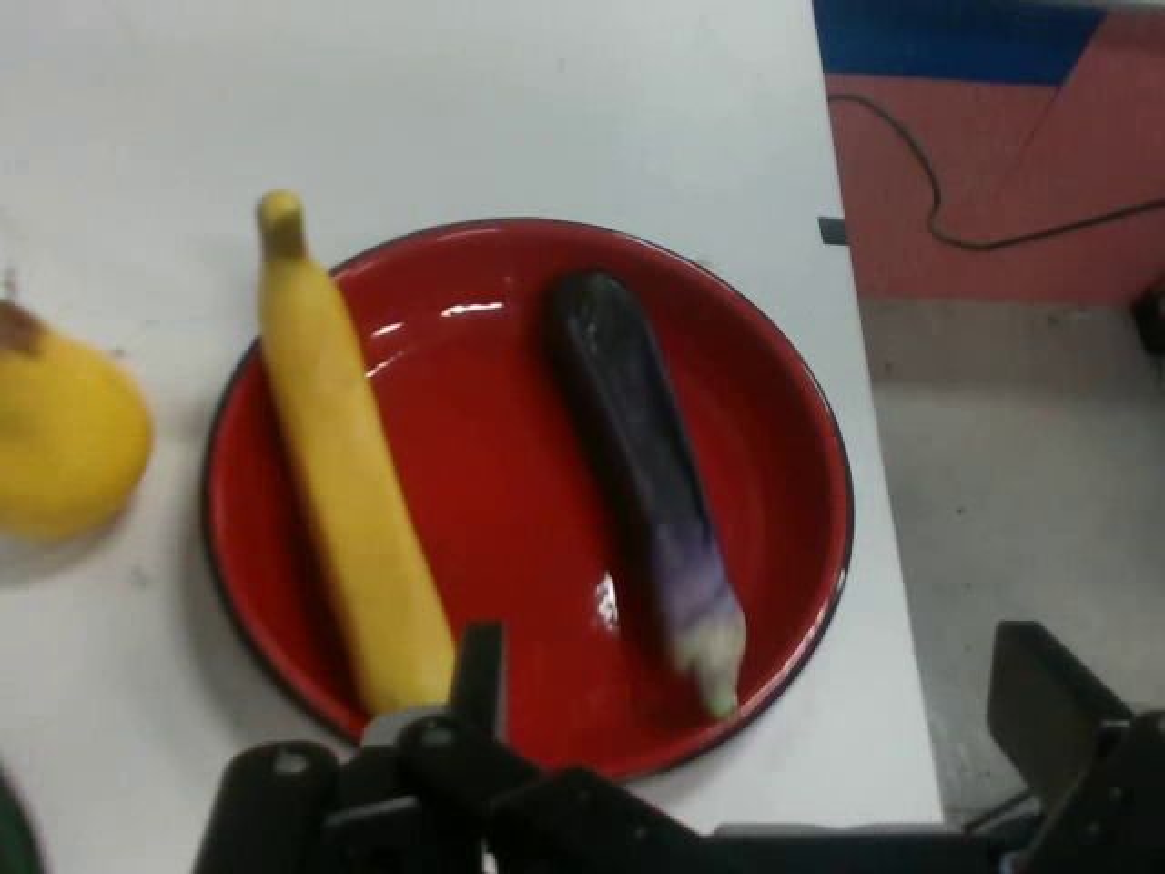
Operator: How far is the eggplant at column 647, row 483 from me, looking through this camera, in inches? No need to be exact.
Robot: 17
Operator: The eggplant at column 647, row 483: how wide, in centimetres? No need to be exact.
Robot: 4
